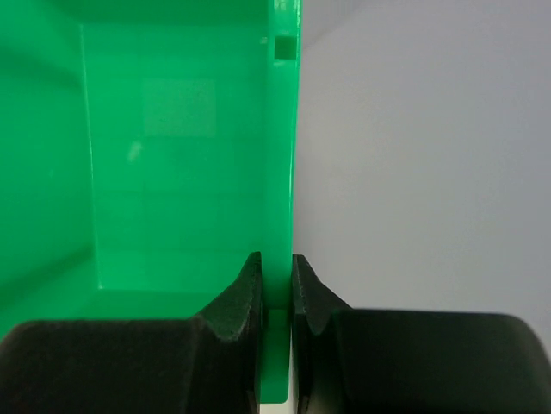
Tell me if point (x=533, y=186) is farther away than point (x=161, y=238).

yep

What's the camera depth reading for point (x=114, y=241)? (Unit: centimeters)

about 21.9 centimetres

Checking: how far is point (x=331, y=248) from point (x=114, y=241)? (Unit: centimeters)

about 21.0 centimetres

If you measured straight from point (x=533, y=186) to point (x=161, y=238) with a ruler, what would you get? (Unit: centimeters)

about 34.8 centimetres

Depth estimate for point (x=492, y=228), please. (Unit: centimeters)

about 33.8 centimetres

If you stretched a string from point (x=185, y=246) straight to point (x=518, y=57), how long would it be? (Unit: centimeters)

about 34.7 centimetres

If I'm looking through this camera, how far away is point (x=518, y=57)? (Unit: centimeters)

about 31.8 centimetres

